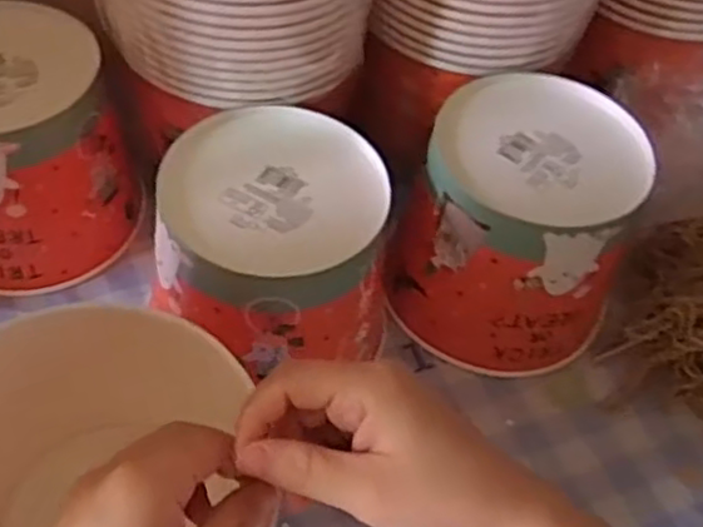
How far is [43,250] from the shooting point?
528 millimetres

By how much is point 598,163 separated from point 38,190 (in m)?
0.346

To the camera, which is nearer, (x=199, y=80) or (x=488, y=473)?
(x=488, y=473)

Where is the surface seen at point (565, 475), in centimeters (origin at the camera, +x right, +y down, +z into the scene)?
(13.4, 13.3, 52.3)

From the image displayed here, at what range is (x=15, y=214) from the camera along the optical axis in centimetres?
50.1

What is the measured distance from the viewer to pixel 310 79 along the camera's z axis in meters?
0.492

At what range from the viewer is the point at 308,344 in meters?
0.472

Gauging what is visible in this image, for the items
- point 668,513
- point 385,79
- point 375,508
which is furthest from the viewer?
point 385,79

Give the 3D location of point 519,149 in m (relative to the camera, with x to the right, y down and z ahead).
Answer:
(0.103, -0.070, 0.512)

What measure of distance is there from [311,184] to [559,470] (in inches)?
9.45

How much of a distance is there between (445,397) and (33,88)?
0.332 meters

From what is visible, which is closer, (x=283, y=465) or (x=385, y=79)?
(x=283, y=465)

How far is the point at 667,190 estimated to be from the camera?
1.974 feet

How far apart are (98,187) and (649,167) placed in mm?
348

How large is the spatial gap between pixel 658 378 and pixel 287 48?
1.066 ft

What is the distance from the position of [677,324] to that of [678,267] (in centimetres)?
5.5

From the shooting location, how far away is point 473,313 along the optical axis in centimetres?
52.5

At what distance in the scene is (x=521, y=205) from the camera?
1.591ft

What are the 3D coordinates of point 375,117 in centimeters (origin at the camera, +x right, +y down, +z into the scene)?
(1.7, -10.7, 59.9)

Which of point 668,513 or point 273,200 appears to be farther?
point 668,513

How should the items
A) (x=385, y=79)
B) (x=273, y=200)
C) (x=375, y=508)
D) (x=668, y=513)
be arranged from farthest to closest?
(x=385, y=79)
(x=668, y=513)
(x=273, y=200)
(x=375, y=508)

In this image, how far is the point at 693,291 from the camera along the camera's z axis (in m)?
0.566

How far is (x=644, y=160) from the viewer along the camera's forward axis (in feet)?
1.658
